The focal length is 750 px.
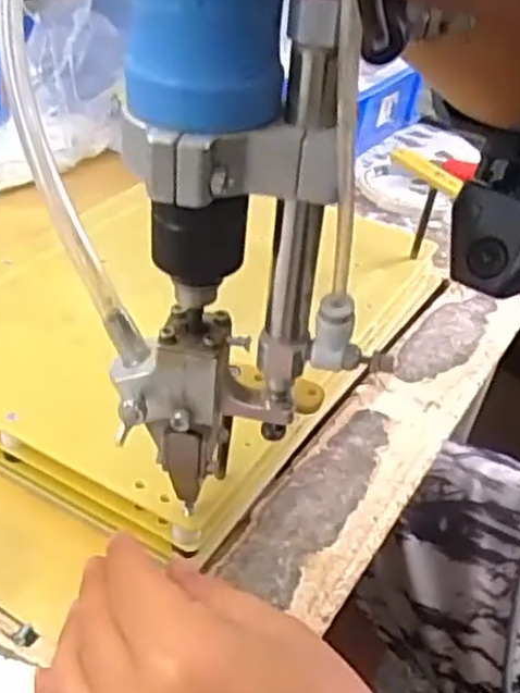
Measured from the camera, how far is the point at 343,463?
0.36 m

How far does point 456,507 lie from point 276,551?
0.856 ft

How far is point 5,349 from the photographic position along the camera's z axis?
0.35 m

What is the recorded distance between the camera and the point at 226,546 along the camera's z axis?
31.9cm

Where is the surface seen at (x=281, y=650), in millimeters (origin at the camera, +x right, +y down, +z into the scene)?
(6, 91, 216)

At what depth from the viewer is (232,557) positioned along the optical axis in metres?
0.31

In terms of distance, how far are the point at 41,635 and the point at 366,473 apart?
6.65 inches

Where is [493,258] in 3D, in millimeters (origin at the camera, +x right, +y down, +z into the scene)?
(69, -25, 231)

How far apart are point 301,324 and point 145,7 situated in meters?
0.10

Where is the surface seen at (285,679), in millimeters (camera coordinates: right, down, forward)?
(7, 95, 205)

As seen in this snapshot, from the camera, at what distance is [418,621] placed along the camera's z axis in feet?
1.66

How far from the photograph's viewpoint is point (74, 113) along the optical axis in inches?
22.81

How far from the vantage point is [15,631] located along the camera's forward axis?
0.27m

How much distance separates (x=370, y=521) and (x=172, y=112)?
8.73 inches

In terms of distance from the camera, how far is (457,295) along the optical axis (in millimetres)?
520

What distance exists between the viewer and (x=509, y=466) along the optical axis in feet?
1.83
